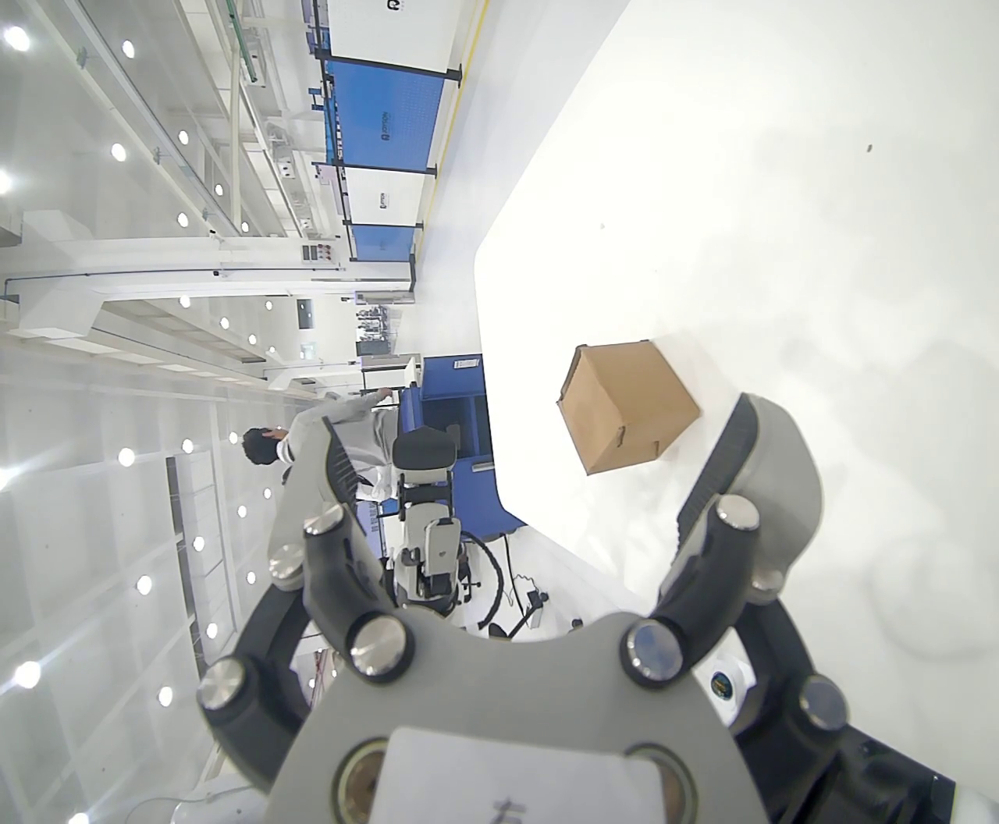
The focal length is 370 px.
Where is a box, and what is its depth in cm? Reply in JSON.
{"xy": [622, 402], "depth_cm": 30.9}
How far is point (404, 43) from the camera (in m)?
2.919
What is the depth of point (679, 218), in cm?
32.4
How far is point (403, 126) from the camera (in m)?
3.672
